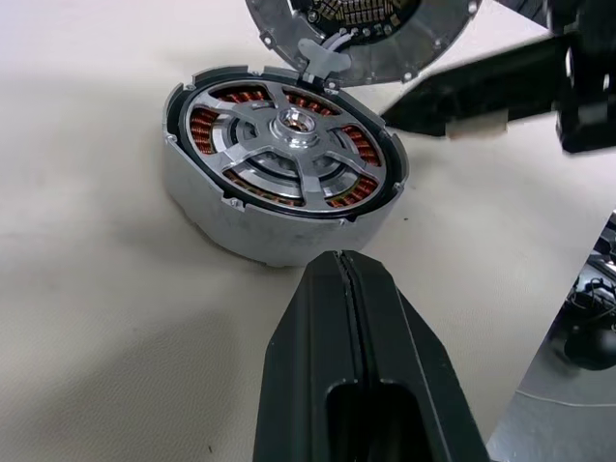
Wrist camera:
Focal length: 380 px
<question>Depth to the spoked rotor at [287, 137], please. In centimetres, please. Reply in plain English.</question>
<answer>The distance from the camera to the spoked rotor at [287, 137] is 14.4 centimetres.</answer>
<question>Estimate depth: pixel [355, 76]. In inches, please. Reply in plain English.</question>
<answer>The z-distance from the camera to pixel [355, 76] is 6.4 inches.</answer>
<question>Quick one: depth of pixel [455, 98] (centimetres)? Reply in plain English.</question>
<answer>Pixel [455, 98] sits 16.1 centimetres from the camera.</answer>
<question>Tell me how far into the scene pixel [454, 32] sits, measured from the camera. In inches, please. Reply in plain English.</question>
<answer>Pixel [454, 32] is at a depth of 5.5 inches.</answer>
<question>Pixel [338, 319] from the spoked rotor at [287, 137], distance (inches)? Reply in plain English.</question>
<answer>From pixel [338, 319] to the spoked rotor at [287, 137] it is 3.7 inches.</answer>
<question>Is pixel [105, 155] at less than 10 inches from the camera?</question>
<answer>Yes.</answer>
